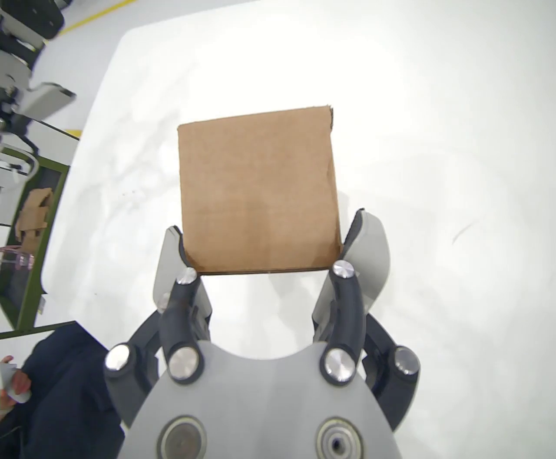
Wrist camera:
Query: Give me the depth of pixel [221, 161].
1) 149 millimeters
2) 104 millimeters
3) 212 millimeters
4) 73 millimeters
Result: 2
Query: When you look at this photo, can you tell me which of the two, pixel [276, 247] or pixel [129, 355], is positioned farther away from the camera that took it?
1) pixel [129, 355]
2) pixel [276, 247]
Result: 2
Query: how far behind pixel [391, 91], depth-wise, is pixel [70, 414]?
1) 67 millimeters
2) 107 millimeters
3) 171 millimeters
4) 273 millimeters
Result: 3
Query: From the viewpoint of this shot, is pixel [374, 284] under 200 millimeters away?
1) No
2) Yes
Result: 2
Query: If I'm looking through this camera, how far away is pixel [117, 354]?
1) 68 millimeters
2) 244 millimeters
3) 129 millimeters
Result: 1
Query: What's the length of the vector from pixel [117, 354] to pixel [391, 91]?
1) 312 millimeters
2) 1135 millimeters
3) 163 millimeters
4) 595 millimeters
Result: 1
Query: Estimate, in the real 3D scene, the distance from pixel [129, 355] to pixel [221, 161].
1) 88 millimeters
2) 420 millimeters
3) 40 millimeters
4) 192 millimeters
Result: 1
